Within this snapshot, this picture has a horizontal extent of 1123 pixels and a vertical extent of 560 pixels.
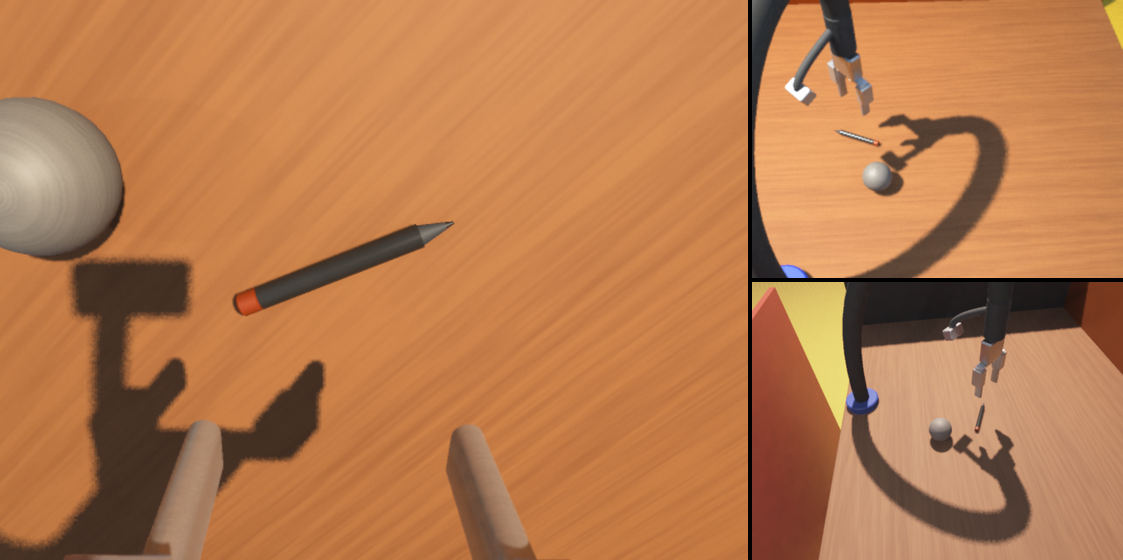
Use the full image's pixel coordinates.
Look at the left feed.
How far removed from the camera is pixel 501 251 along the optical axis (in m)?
0.23

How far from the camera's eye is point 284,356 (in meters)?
0.24

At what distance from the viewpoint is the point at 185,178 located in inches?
8.09

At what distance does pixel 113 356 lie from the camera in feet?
0.76

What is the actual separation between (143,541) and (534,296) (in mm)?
257

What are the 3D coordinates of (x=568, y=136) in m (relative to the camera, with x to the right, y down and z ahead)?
(0.080, -0.060, 0.216)

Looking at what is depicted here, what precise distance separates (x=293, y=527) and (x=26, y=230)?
21.7 cm

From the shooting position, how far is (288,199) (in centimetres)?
21.4

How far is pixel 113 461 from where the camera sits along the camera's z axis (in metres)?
0.26

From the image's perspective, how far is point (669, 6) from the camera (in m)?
0.20

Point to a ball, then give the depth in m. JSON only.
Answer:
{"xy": [32, 177], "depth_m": 0.148}

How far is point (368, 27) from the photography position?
0.19 m

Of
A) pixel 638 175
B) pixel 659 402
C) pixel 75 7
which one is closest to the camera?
pixel 75 7

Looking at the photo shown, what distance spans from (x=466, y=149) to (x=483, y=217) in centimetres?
3.2

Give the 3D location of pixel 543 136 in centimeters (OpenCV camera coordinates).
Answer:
(7.0, -6.0, 21.5)

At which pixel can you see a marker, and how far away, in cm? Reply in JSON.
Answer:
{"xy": [337, 267], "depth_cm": 21.6}

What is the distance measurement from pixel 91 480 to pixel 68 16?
0.23 metres

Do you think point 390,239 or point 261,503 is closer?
point 390,239

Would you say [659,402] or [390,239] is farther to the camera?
[659,402]
